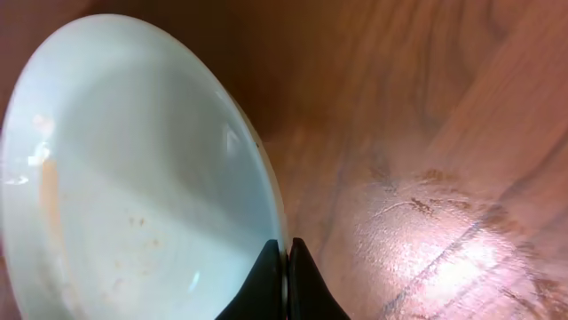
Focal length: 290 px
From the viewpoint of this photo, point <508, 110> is 5.6 inches away.
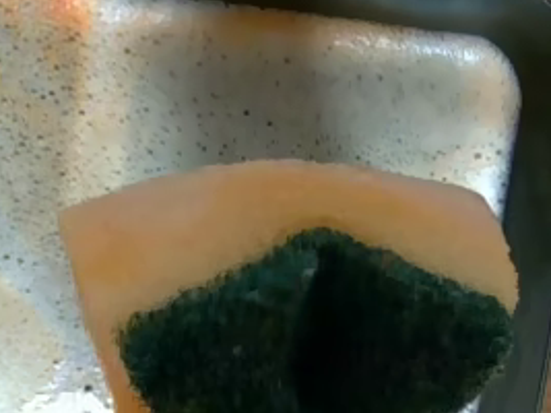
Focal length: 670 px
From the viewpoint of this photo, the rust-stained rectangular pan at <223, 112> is 7.5 inches away.
